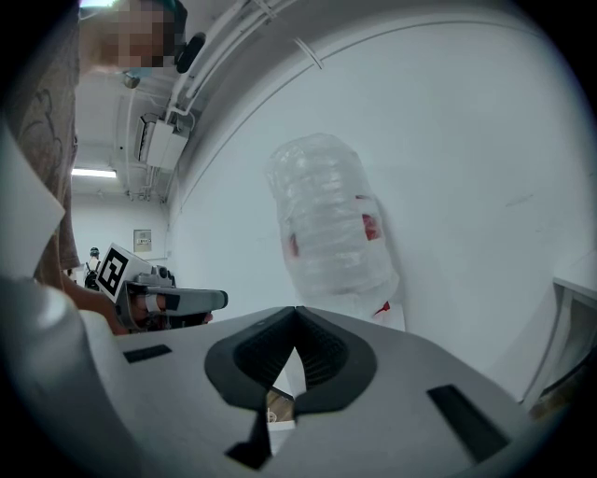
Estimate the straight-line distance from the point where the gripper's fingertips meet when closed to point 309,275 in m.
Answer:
0.222

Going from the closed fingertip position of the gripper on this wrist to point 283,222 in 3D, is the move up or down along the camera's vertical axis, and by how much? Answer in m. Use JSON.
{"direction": "up", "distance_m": 0.089}

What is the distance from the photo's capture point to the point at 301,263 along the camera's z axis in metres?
0.331

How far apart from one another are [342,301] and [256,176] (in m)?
0.831

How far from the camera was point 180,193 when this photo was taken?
2.186 metres

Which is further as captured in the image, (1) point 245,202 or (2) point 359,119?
(1) point 245,202

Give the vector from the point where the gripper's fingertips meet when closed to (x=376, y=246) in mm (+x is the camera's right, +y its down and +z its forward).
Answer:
(181, -31, 174)

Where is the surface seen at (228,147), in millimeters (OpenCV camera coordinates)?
(-618, -801, 1089)

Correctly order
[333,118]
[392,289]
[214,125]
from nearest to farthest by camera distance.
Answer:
[392,289] < [333,118] < [214,125]

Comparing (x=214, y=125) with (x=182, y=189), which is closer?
(x=214, y=125)

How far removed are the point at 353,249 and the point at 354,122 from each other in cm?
56.4

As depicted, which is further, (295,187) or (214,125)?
(214,125)

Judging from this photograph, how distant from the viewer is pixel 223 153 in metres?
1.134

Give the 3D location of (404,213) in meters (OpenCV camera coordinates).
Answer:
(0.360, -0.075, 0.399)

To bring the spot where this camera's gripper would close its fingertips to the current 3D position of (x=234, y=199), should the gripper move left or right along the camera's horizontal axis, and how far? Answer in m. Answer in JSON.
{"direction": "left", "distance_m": 0.445}

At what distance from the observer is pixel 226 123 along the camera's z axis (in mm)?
1158

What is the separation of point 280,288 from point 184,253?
7.016 feet

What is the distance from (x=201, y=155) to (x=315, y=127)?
172.7cm

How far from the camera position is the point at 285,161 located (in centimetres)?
32.5

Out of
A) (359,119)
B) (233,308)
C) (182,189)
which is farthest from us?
(182,189)

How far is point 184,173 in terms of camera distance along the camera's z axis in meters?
2.082

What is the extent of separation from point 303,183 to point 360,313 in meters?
0.333

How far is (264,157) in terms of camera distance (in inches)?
31.20

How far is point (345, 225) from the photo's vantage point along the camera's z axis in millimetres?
279

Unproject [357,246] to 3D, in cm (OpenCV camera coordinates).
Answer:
(12.6, 2.0, 27.3)

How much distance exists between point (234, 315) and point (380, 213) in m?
1.208

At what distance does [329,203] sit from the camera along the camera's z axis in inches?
11.46
